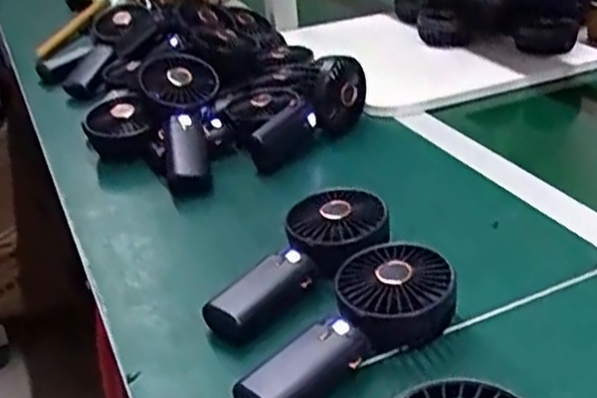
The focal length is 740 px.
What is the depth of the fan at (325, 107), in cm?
85.9
